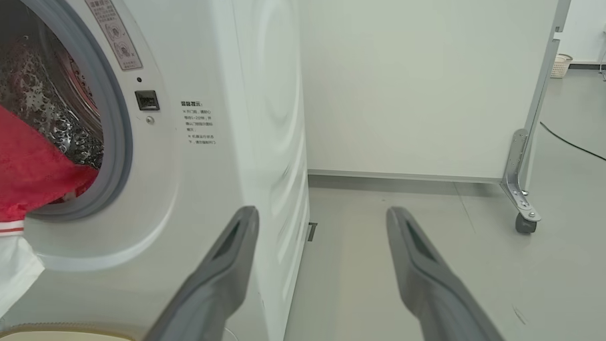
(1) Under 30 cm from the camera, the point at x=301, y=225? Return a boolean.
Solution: false
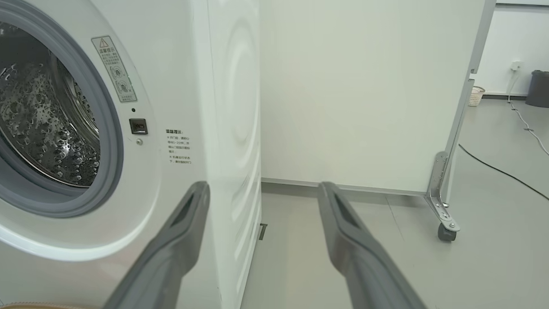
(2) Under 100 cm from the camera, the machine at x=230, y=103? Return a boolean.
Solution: true
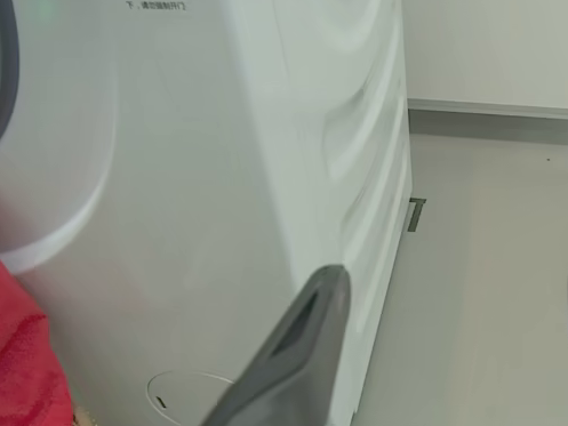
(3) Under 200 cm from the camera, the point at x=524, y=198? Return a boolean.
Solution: true
